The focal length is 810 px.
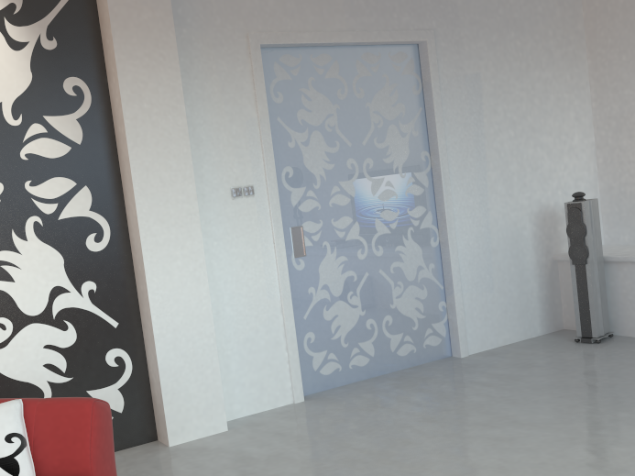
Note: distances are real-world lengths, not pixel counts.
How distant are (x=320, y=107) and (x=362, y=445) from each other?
2.49 metres

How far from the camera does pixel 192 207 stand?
199 inches

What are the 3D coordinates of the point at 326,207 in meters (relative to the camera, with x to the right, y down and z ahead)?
(0.07, -0.22, 5.90)

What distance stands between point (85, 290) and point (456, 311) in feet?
9.56

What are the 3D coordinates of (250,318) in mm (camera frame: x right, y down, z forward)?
(-453, 546, 5477)

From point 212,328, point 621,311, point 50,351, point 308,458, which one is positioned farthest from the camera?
point 621,311

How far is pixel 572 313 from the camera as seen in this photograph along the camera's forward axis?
6.92 meters

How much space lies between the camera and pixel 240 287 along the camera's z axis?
214 inches

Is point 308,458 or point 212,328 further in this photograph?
point 212,328

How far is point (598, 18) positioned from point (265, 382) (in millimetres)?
4247

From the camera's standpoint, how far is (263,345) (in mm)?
5526

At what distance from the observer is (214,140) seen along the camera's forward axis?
5354 mm

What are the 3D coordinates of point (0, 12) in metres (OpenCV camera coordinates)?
(-1.82, -1.30, 4.67)

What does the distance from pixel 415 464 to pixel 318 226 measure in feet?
7.10

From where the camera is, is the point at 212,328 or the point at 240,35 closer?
the point at 212,328

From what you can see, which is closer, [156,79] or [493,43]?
[156,79]

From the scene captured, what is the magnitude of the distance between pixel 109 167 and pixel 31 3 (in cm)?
105

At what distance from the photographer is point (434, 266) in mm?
6414

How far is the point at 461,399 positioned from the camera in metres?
5.26

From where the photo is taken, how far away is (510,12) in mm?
6723

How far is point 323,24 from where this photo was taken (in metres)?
5.79

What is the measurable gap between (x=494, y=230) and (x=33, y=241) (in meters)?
3.62

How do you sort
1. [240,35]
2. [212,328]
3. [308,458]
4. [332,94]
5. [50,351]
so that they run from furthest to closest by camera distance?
[332,94] → [240,35] → [212,328] → [50,351] → [308,458]
